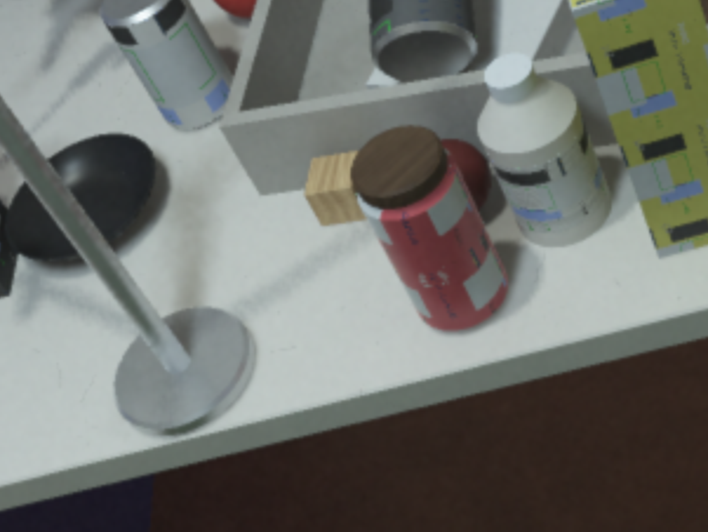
the bottle at (542, 154)–the jar at (429, 227) distance (m): 0.09
further back: the surface at (170, 323) or the jar at (429, 227): surface at (170, 323)
the surface at (276, 177) depth from viewpoint (m): 1.13
farther item, the surface at (398, 165) vs the surface at (398, 8): surface at (398, 8)
the block at (332, 189) depth (from camera) (m): 1.07
the bottle at (542, 154) depth from viewpoint (m): 0.95
